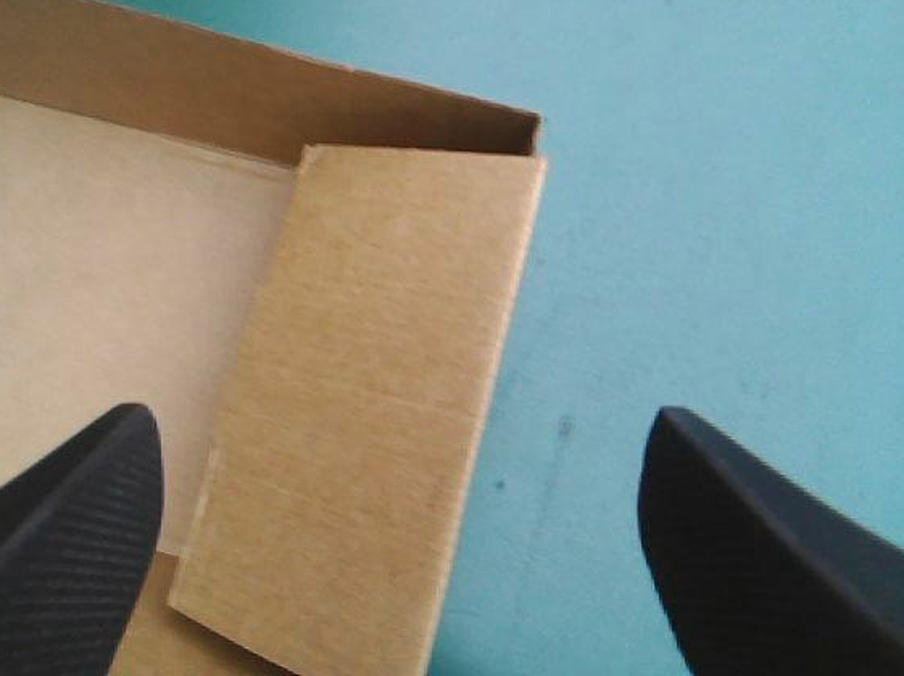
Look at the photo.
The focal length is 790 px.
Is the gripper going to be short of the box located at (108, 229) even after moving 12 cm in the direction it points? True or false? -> True.
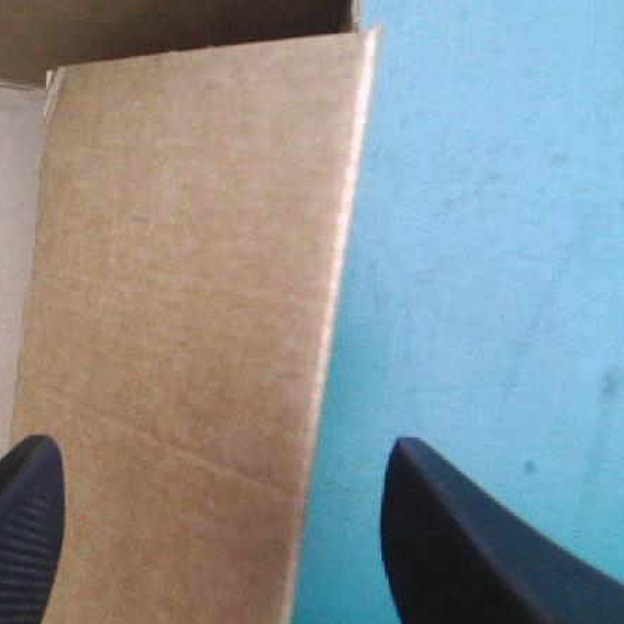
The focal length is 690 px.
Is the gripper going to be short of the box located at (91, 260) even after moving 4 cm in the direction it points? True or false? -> True.
